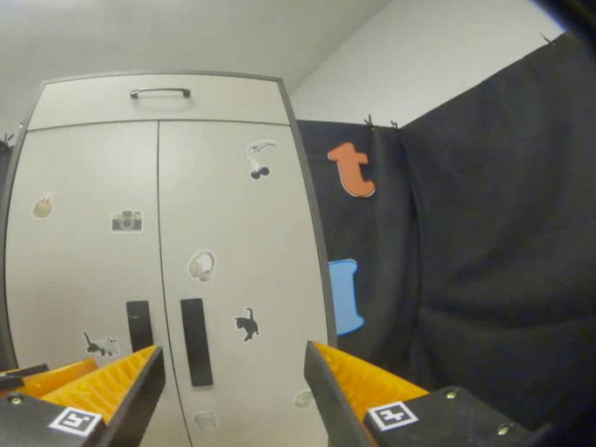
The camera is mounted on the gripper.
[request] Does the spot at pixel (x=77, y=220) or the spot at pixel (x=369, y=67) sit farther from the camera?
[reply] The spot at pixel (x=369, y=67).
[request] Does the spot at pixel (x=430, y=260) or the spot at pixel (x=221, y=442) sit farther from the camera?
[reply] The spot at pixel (x=430, y=260).
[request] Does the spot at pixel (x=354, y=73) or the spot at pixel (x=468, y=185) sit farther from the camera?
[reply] The spot at pixel (x=354, y=73).
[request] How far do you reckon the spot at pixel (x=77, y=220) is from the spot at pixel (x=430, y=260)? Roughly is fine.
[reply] ~40 in
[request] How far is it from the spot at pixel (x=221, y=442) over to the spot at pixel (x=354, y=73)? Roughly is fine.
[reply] It's about 85 in.
